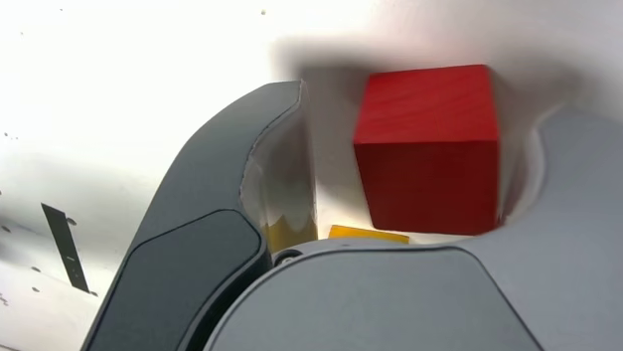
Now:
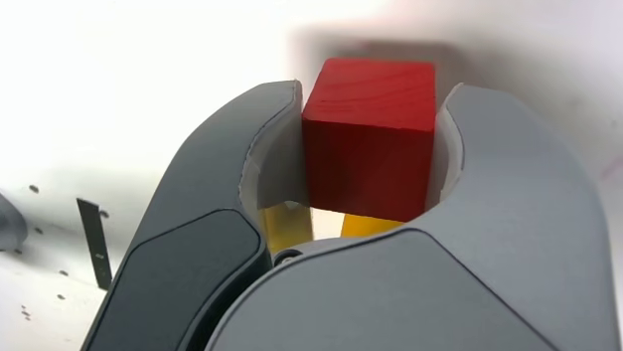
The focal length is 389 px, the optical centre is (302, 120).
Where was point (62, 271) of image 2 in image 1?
[34, 268]
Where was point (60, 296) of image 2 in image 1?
[34, 289]
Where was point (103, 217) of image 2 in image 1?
[71, 223]
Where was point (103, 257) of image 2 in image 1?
[74, 259]
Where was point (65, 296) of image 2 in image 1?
[39, 289]
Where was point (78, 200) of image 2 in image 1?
[43, 205]
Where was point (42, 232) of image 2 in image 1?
[9, 230]
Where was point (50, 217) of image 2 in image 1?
[16, 218]
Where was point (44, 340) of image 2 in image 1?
[24, 324]
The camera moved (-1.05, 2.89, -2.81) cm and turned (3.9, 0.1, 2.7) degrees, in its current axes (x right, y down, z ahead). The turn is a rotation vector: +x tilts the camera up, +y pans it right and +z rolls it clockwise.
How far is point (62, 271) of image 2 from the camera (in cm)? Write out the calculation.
Match in image 1: (34, 268)
Lens distortion: small
Without the rotation = (34, 268) rotated by (-3.9, -0.1, -2.7) degrees = (33, 312)
Parallax in y = 312 - 271 = 41 px
Pixels from centre = 312 - 120 = 192 px
Depth = (focal length × move down - pixels from centre × move ahead) / parallax = (389 × 2.89 - 192 × (-2.81)) / 41 = (1124.21 - (-539.52)) / 41 = 1663.73 / 41 = 40.6 cm
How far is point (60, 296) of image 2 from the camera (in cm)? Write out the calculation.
Match in image 1: (34, 289)
Lens distortion: small
Without the rotation = (34, 289) rotated by (-3.9, -0.1, -2.7) degrees = (33, 335)
Parallax in y = 335 - 296 = 39 px
Pixels from centre = 335 - 120 = 215 px
Depth = (focal length × move down - pixels from centre × move ahead) / parallax = (389 × 2.89 - 215 × (-2.81)) / 39 = (1124.21 - (-604.15)) / 39 = 1728.36 / 39 = 44.3 cm
